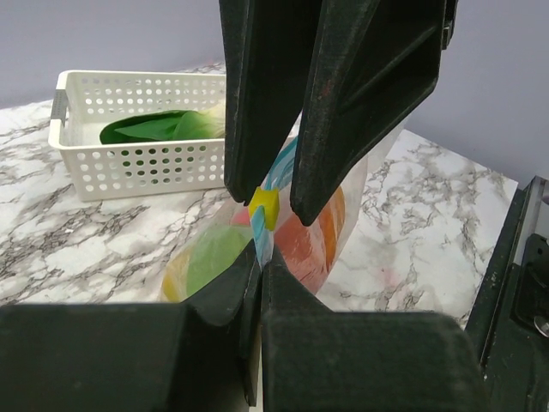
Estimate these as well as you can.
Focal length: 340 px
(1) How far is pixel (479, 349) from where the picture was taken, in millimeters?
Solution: Approximately 355 mm
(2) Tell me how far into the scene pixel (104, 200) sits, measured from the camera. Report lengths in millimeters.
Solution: Approximately 418 mm
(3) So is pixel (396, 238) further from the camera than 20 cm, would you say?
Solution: Yes
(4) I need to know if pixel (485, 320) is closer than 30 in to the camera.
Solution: Yes
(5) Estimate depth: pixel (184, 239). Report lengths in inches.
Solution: Approximately 16 in
